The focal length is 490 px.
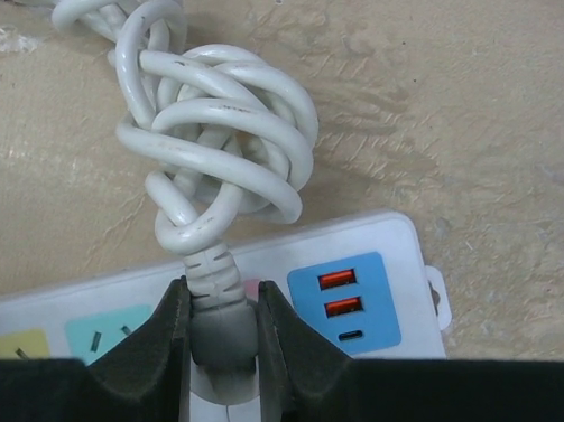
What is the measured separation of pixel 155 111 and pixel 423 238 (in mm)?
123

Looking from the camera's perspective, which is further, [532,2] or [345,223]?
[532,2]

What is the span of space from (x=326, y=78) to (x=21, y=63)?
0.130m

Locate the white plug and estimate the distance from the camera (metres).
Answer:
(219, 344), 0.092 metres

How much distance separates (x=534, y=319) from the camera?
0.679 feet

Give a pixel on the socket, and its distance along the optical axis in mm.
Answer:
[334, 243], 178 mm

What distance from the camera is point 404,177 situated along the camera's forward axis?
0.667 feet

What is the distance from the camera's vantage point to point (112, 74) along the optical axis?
7.80 inches

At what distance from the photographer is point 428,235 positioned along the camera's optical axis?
0.205 metres

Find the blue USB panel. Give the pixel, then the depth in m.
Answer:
(344, 306), 0.177 m

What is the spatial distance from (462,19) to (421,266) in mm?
102

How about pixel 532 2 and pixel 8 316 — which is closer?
pixel 8 316

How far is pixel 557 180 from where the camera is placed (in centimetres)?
20.5

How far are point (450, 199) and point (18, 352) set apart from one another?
178mm

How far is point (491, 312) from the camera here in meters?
0.206

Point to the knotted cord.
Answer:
[221, 140]

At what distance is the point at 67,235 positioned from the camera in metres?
0.201

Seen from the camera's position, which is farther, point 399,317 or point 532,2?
point 532,2

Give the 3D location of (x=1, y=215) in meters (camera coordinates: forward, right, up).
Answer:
(0.199, -0.122, -0.002)

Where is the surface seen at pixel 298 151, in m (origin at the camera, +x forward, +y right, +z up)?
(0.131, 0.004, 0.016)

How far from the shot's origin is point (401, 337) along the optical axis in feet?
0.590
